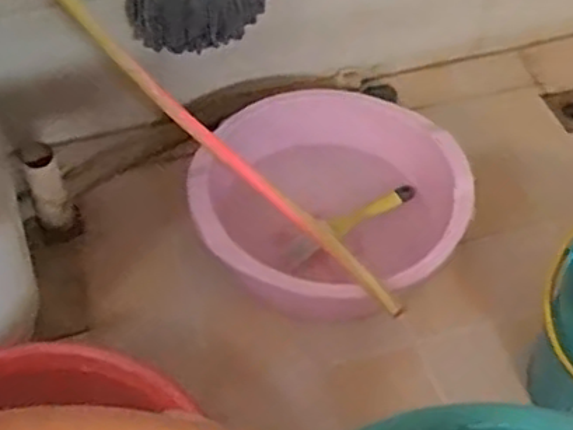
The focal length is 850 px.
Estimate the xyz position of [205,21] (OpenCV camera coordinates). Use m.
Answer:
(-0.116, -0.277, 1.215)

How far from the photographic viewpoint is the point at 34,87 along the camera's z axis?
131.1 centimetres

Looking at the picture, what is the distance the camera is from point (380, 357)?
1.255m

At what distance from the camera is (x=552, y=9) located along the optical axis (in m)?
1.635

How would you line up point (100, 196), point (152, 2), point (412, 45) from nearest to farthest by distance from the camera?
1. point (152, 2)
2. point (100, 196)
3. point (412, 45)

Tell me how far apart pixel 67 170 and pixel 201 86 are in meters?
0.272

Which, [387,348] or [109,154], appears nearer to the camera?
[387,348]

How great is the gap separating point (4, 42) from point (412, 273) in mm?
672

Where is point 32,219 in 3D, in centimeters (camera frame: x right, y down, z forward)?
(-39.5, 0.7, 131.0)

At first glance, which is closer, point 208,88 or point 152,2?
point 152,2

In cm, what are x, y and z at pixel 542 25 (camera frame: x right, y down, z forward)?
(49.1, -36.2, 165.5)

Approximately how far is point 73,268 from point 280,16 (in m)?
0.536

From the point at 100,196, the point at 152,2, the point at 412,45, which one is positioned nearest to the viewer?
the point at 152,2

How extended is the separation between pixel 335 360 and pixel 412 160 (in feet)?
1.068

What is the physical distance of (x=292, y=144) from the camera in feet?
4.321

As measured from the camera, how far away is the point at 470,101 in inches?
63.64

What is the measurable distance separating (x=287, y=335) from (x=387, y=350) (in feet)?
0.485

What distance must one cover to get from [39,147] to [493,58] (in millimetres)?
888

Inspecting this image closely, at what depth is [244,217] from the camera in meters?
1.371

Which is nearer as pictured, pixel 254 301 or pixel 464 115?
pixel 254 301

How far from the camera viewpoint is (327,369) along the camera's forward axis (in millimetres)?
1256

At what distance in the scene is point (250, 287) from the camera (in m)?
1.212

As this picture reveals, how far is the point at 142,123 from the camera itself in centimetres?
143.8
